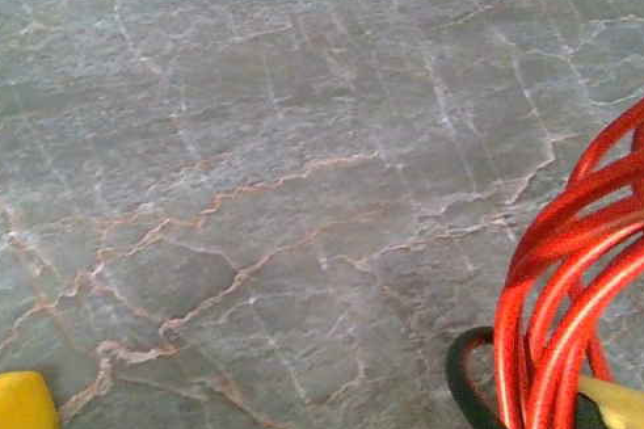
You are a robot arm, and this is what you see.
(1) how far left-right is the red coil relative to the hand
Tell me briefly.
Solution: About 42 millimeters to the right, I think.
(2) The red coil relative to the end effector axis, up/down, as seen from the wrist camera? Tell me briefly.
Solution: Just 8 millimeters up.
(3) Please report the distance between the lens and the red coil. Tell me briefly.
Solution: 84 millimeters from the camera.
